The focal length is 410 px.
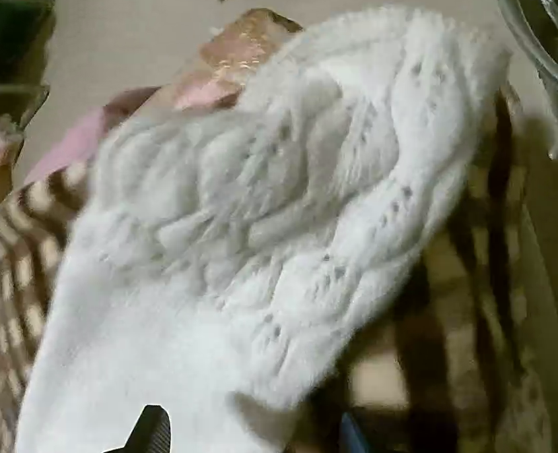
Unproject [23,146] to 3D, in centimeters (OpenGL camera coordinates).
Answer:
(-98.0, 36.4, -135.1)

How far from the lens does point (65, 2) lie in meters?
1.24

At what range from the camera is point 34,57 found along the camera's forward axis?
1.39 metres

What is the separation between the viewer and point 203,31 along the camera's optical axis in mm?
765

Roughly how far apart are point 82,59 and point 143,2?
0.32 meters

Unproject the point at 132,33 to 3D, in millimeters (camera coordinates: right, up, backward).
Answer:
(-363, 520, -928)

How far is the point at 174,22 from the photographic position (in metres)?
0.83

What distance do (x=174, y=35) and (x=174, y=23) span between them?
0.04 m

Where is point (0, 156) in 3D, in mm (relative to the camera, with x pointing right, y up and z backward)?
(-1109, 346, -1359)

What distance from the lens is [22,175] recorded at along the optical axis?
4.365 feet

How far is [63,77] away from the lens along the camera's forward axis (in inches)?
45.79

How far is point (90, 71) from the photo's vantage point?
1.05 meters

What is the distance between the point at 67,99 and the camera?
1128 millimetres

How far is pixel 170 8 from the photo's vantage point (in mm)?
838
